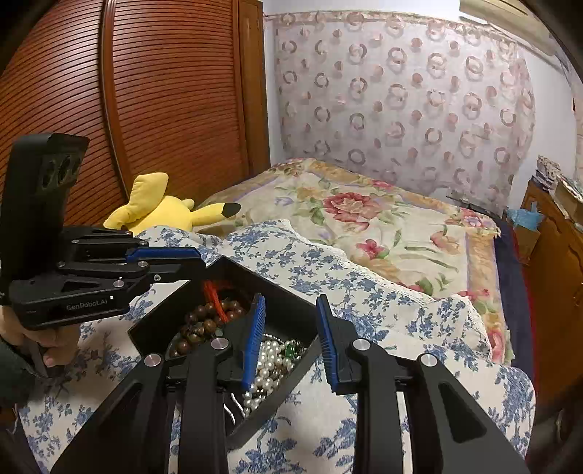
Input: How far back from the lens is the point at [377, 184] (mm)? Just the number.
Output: 1159
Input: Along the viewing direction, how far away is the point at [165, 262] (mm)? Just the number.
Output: 140
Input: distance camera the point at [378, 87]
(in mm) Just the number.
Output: 1353
